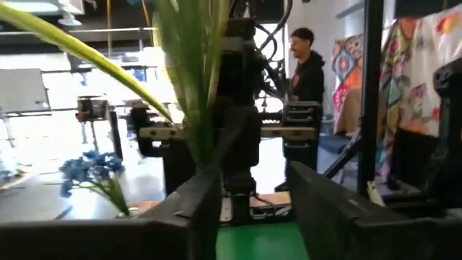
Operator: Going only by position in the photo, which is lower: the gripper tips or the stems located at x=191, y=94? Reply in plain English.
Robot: The gripper tips are lower in the photo.
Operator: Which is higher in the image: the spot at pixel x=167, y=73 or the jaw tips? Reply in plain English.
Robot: In the image, the spot at pixel x=167, y=73 appears higher than the jaw tips.
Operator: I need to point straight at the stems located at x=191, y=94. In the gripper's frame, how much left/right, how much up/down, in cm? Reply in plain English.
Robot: To line the gripper up with the stems located at x=191, y=94 in its own frame, it should move 3.4 cm to the left and 3.0 cm up.
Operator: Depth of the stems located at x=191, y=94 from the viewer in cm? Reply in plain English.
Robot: The distance between the lens and the stems located at x=191, y=94 is 13.4 cm.
